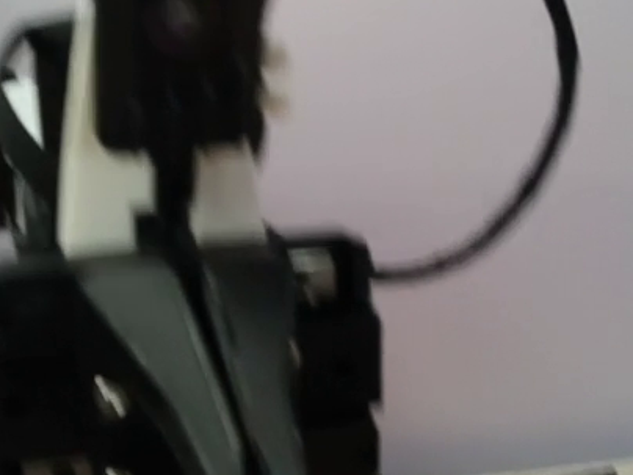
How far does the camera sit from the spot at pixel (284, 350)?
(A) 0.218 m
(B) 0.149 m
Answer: B
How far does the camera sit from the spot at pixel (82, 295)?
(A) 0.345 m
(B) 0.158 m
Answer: B
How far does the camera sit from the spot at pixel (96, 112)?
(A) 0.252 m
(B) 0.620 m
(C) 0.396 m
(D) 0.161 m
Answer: D
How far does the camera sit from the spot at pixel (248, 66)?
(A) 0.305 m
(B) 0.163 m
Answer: B
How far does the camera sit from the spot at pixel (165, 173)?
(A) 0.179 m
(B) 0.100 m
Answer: A
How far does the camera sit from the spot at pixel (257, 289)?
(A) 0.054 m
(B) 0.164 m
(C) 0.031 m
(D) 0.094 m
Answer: B
